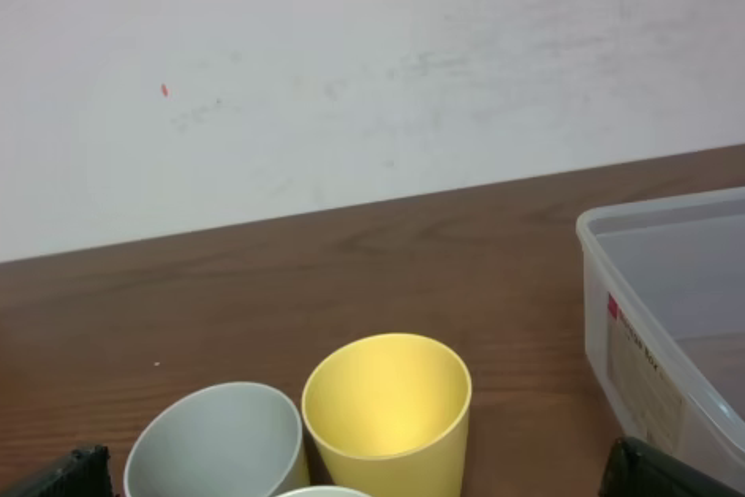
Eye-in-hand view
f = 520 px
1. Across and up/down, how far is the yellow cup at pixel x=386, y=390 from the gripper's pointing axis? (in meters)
Right 0.02 meters; down 0.10 meters.
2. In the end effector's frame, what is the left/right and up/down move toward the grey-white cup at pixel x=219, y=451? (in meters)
Left 0.07 meters; down 0.12 meters.
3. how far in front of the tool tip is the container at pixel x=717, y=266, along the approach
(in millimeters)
211 millimeters.
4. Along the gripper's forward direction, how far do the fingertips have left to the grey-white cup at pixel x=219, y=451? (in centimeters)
13 centimeters.
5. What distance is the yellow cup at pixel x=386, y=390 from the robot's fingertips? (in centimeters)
18 centimeters.
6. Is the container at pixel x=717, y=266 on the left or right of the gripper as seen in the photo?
Right.
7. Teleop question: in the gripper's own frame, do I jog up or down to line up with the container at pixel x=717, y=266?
Down.
